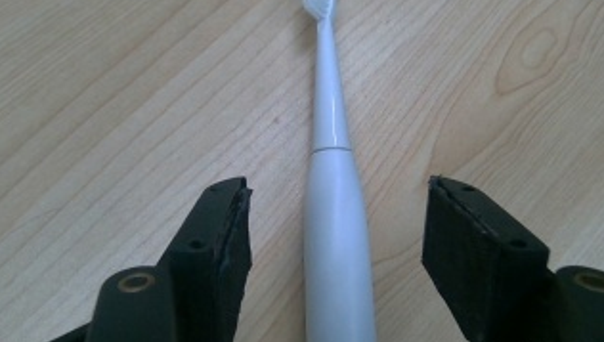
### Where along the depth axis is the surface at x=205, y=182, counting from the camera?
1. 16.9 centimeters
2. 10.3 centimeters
1.

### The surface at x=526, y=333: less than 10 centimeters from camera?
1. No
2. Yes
2.

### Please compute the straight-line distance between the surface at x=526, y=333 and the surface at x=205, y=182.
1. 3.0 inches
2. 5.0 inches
2.

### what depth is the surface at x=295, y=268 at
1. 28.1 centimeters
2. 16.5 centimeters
2.

